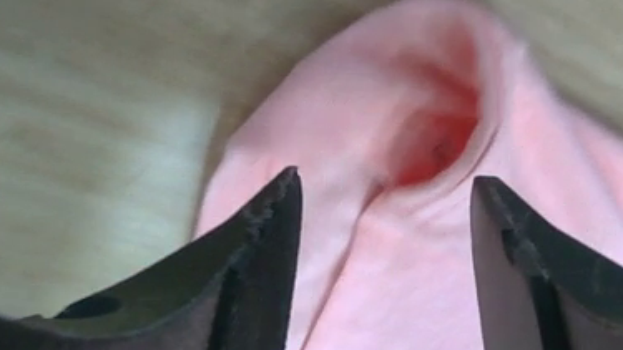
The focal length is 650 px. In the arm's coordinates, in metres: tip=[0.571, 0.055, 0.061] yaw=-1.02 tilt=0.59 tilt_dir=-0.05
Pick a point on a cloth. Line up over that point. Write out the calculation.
Cloth: pixel (427, 98)
Where the gripper would land: (346, 122)
Offset right in the image ≈ 0.024 m
Offset up in the image ≈ 0.004 m
Image right, in the arm's axes = (cos(yaw), sin(yaw)) = (cos(-1.02), sin(-1.02)) = (0.523, -0.852)
Image up, in the arm's axes = (-sin(yaw), cos(yaw)) = (0.852, 0.523)
Move = offset right × image right + offset up × image up = 0.024 × (0.523, -0.852) + 0.004 × (0.852, 0.523) = (0.016, -0.018) m
New position = tip + move = (0.571, 0.055) + (0.016, -0.018) = (0.587, 0.037) m
Distance to move = √(0.016² + (-0.018)²) = 0.024 m
Lined up already (within 0.02 m)? 0.024 ≥ 0.02, so no
